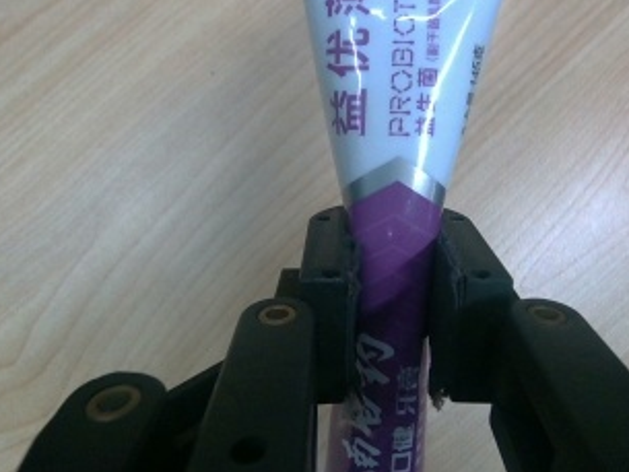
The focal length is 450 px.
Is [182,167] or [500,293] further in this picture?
[182,167]

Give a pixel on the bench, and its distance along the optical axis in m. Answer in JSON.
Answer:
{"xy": [62, 139], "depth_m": 0.189}

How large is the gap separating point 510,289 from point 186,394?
2.17 inches

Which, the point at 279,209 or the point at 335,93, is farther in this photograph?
the point at 279,209

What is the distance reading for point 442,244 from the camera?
0.289ft

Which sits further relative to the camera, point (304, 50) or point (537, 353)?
point (304, 50)

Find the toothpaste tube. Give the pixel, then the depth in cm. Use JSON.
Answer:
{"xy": [392, 190], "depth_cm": 8.5}

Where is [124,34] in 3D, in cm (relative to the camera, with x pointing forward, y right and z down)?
(18.9, -7.8, -8.4)

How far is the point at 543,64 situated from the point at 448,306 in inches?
5.70

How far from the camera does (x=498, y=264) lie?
0.261ft

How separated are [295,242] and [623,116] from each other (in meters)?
0.143

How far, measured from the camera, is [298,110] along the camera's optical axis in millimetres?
183

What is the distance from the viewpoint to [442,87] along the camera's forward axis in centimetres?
7.9

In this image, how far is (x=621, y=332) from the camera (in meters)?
0.170

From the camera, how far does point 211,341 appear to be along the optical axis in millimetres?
182

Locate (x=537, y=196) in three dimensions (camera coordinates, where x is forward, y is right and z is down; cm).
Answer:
(17.4, 9.0, -1.6)

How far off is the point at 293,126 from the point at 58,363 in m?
0.134

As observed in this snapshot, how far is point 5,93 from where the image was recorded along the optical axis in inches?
7.56

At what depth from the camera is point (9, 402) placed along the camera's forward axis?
0.187 m
